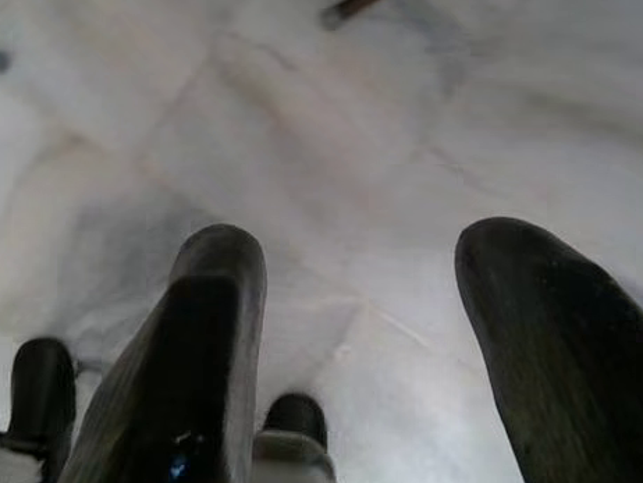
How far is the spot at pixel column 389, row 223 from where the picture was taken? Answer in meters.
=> Maybe 0.649 m.
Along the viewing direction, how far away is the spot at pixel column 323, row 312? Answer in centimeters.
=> Looks like 63.9 cm.
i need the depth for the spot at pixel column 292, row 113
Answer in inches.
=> About 26.1 in from the camera.
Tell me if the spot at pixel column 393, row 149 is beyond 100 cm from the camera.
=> no
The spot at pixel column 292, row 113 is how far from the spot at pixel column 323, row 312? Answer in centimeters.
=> Around 23.6 cm.
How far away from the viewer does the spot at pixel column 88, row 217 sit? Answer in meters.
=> 0.651 m, roughly.
